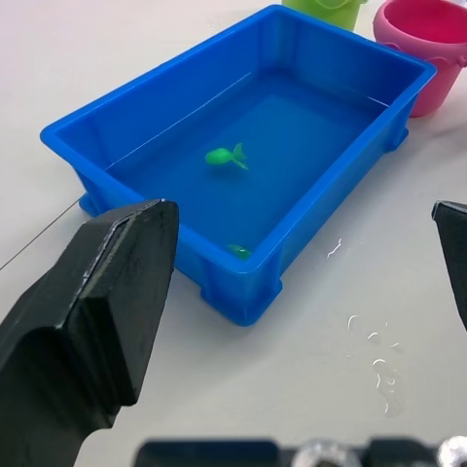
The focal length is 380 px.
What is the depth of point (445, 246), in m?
0.091
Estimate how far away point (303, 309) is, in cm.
23.1
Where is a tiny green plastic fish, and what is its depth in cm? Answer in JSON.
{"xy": [220, 156], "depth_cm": 29.4}
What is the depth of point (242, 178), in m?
0.288
